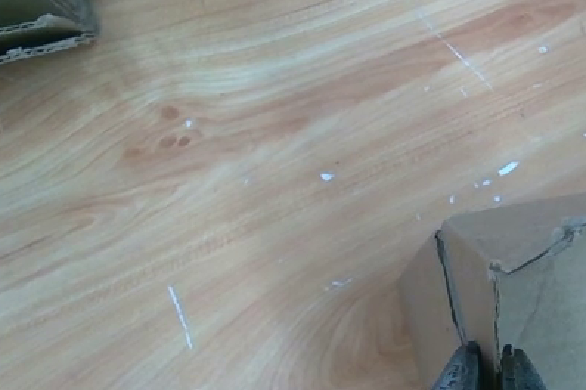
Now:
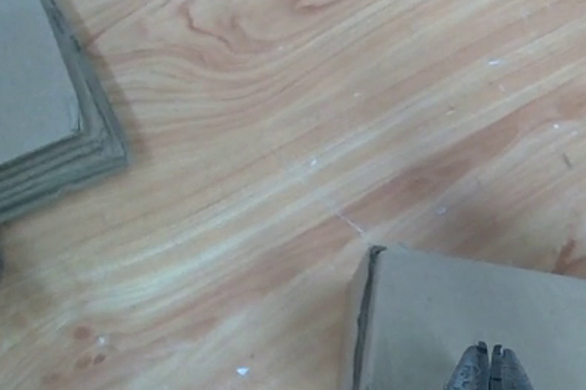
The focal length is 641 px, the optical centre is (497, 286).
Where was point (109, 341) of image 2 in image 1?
[196, 126]
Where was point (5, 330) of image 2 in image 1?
[94, 97]
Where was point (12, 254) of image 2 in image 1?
[109, 23]
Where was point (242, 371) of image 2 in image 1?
[326, 177]
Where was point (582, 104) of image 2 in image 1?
out of view
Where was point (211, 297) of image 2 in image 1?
[303, 98]
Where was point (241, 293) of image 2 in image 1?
[333, 98]
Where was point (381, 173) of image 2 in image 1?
[485, 3]
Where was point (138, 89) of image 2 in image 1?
out of view
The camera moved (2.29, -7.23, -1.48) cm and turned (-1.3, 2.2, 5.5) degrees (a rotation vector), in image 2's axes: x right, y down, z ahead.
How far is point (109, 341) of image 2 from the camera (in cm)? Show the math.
Same point in image 1: (196, 126)
Lens distortion: small
With the camera's turn undone = (196, 126) rotated by (1.3, -2.2, -5.5) degrees = (149, 139)
Parallax in y = 139 - 341 = -202 px
Pixels from centre = 139 - 286 = -147 px
Depth = (focal length * move down - pixels from centre * move ahead) / parallax = (641 * (-7.23) - (-147) * (-1.48)) / (-202) = (-4634.43 - 217.56) / (-202) = -4851.99 / (-202) = 24.0 cm
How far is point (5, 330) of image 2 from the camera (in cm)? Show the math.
Same point in image 1: (94, 97)
Lens distortion: too large to triangulate
Estimated depth: about 22.7 cm
